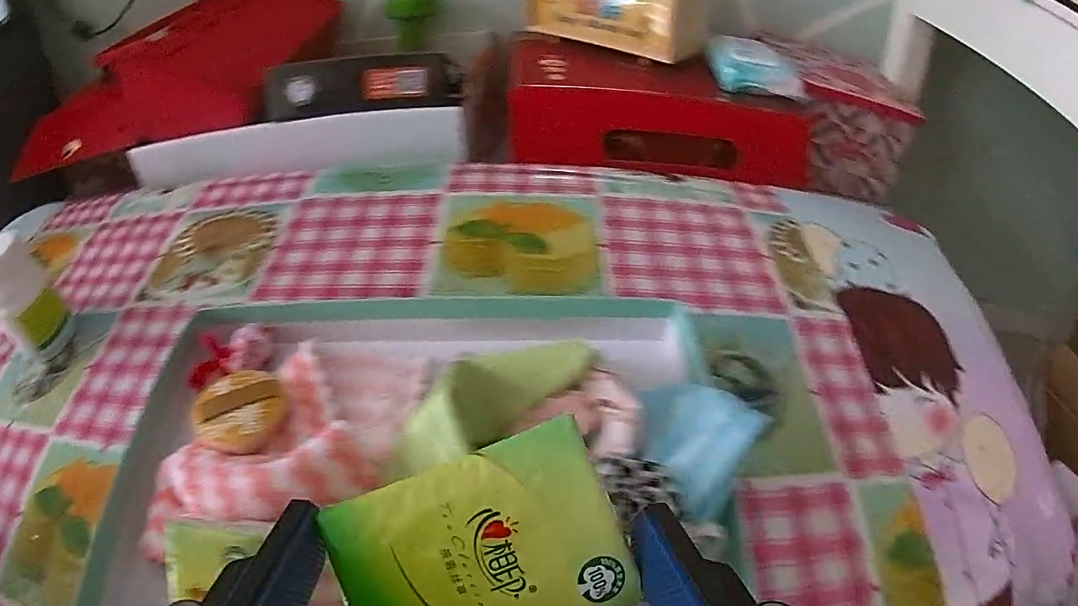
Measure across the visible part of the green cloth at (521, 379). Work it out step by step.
Actual span: about 9.2 cm
Endpoints: (400, 436), (591, 348)
Span in pixels = sqrt((591 - 400)^2 + (436 - 348)^2) = 210 px
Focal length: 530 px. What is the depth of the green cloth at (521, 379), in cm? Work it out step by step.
Distance from the camera = focal length * actual span / span in pixels = 530 * 9.2 / 210 = 23.2 cm
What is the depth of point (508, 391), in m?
0.237
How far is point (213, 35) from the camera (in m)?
0.498
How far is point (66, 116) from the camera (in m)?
0.566
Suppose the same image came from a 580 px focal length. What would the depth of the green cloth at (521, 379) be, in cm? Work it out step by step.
Distance from the camera = focal length * actual span / span in pixels = 580 * 9.2 / 210 = 25.4 cm
